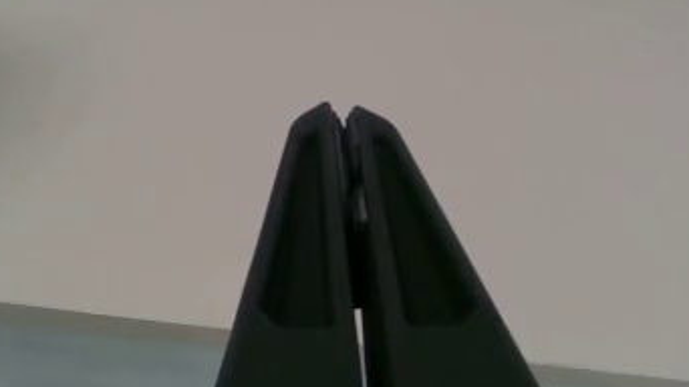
Range to the spot at pixel [470, 196]? (Unit: metres)
0.425 m
From this vantage point, how far off is the spot at pixel [597, 105]? (Unit: metres)
0.503 m
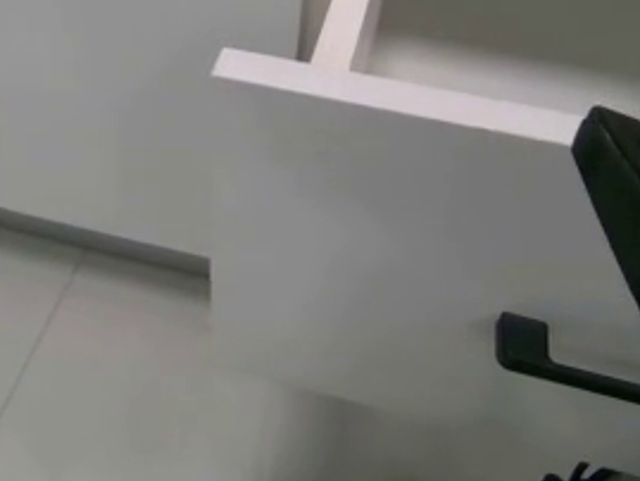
Range to the spot at pixel [353, 25]? (Unit: metres)
0.369 m
From this vantage point, how far off is the spot at pixel [481, 310]? (Unit: metres)
0.332 m
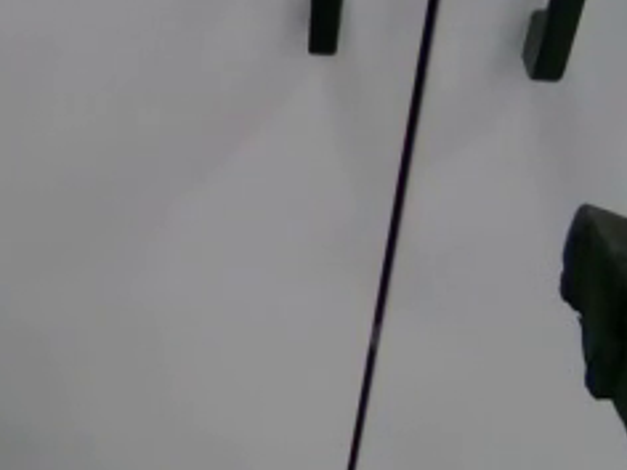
Range to the spot at pixel [205, 431]? (Unit: metres)
0.487 m
From this vantage point, how far off is the spot at pixel [184, 152]? (Unit: metres)
0.367 m
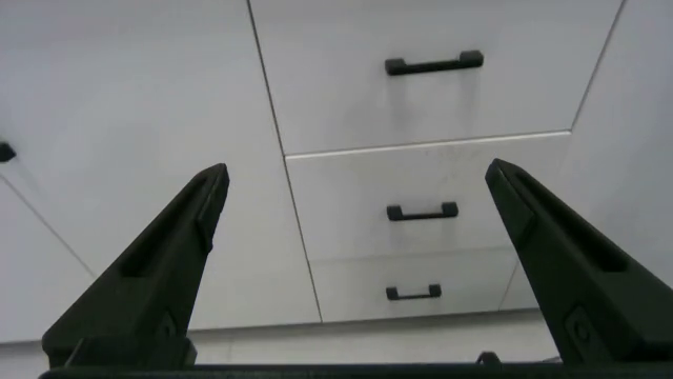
Range to the spot at pixel [433, 31]? (Unit: metres)
0.351 m
From this vantage point, how far off is the spot at pixel [590, 127]? (Unit: metres)
0.425 m
